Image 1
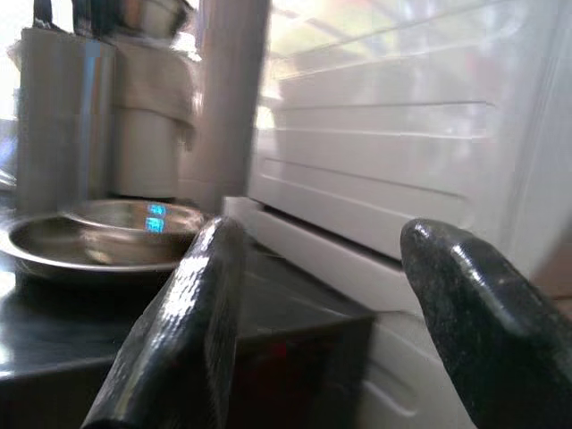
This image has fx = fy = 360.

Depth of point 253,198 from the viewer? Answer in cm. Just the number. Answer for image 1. 65.4
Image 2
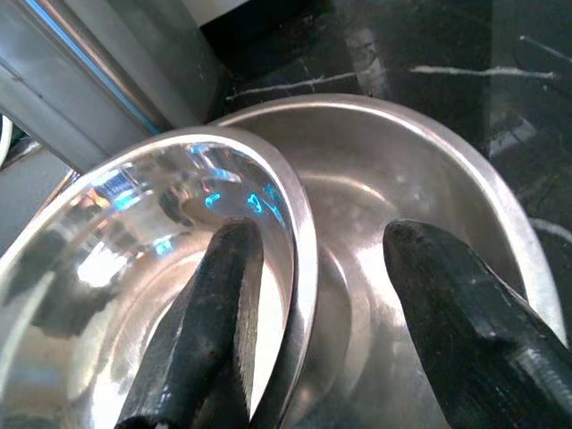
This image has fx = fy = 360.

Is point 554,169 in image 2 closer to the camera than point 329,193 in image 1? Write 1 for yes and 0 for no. 1
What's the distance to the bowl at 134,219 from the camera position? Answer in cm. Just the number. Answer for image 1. 40.3
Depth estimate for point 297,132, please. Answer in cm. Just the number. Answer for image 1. 55.4
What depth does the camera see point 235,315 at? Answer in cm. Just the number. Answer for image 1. 8.0
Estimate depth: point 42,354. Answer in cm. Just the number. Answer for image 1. 21.4
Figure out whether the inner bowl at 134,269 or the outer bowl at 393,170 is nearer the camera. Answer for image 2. outer bowl
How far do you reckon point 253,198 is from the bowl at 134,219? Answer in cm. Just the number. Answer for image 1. 27.7
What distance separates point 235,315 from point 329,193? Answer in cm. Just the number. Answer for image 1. 41.3
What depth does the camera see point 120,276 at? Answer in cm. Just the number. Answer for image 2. 16.3
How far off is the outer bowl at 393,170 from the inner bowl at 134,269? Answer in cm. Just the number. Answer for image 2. 12.5
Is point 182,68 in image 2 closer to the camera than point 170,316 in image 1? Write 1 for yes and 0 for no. 0
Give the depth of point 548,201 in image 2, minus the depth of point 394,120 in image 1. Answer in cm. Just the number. -27.0
